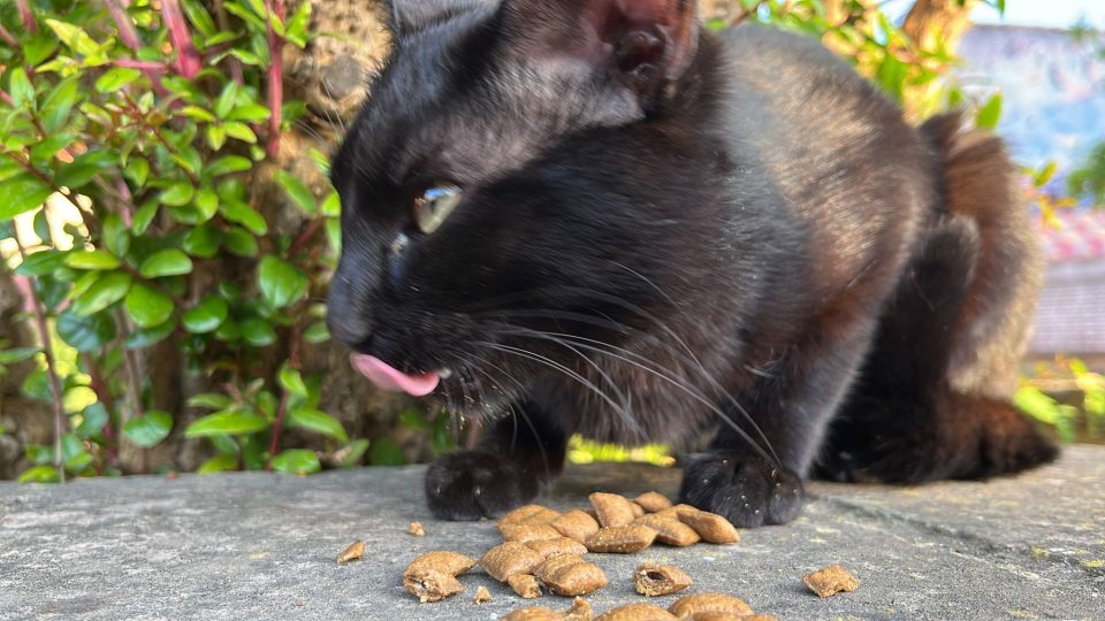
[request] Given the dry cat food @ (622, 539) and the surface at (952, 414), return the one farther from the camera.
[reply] the surface at (952, 414)
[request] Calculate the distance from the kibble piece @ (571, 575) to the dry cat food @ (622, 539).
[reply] around 4.0cm
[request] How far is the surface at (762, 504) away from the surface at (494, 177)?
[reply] around 12.1cm
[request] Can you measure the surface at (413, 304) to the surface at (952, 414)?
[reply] around 20.4cm
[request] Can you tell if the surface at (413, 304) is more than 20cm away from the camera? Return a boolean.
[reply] true
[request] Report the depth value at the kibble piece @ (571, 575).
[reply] around 29.5cm
